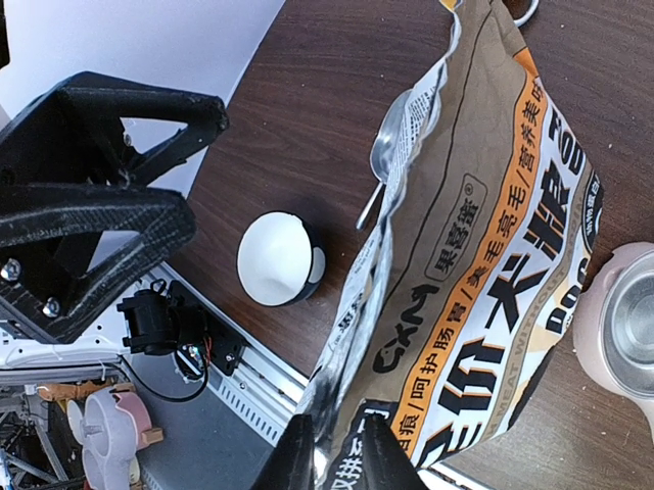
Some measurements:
Vertical direction from the gripper's centerline to the shiny metal scoop near x=384, y=143 in wrist view: up
the bag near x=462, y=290 up/down offset (gripper frame): 2 centimetres up
forward gap from fingertips along the gripper's pointing direction to the shiny metal scoop near x=384, y=143: 33 centimetres
TCP to the bag along tool axis: 5 centimetres
the bag side relative to gripper (left/right): right
